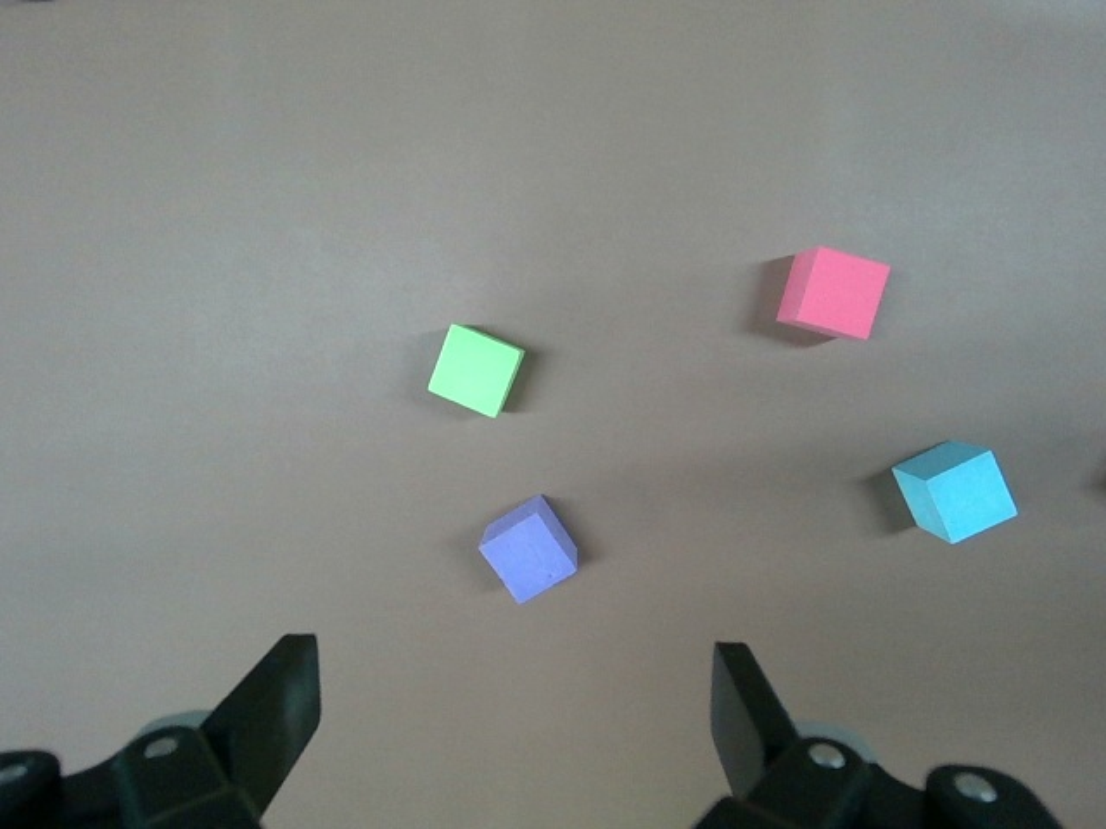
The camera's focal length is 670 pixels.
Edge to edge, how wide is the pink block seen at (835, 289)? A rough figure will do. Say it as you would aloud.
seven centimetres
